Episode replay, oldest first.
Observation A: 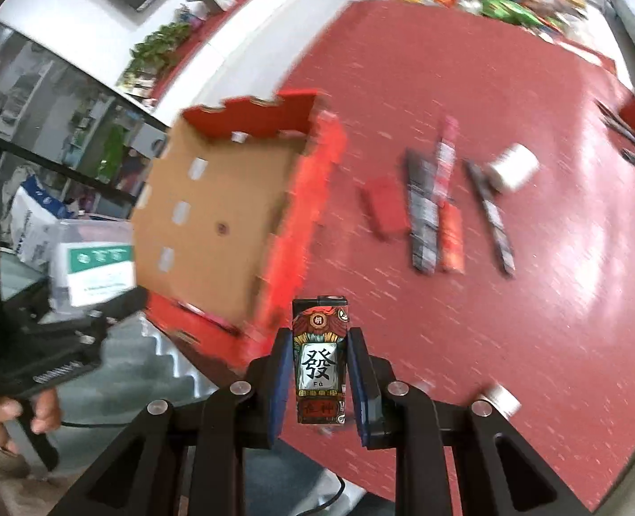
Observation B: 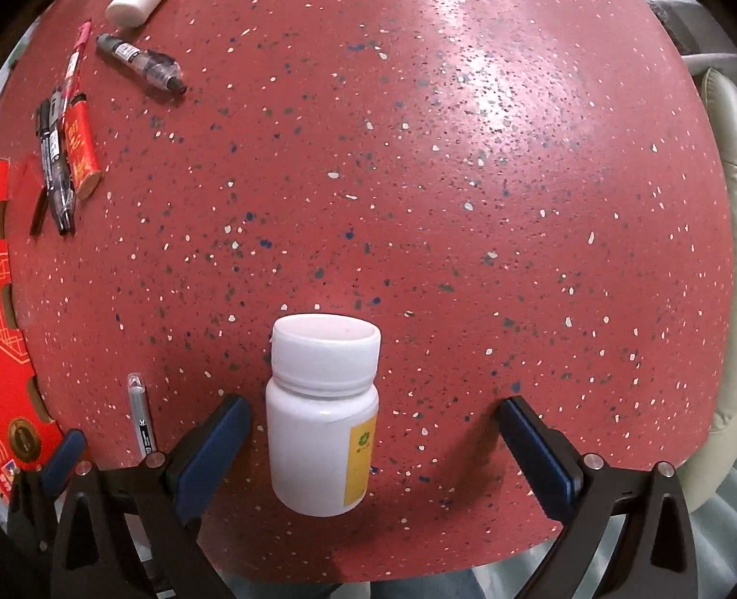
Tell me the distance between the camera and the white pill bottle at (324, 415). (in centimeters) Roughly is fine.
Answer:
8
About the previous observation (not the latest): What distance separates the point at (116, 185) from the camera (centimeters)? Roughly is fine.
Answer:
117
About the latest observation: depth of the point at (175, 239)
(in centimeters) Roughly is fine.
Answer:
10
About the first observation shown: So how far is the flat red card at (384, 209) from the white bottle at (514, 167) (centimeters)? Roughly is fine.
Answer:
15
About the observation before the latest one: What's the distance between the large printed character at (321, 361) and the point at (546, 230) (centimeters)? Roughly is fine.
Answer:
28
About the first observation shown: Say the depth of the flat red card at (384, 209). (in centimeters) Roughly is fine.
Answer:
29
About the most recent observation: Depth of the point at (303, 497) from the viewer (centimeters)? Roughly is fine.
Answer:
9
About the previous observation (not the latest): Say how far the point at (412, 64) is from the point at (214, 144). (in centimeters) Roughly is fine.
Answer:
34
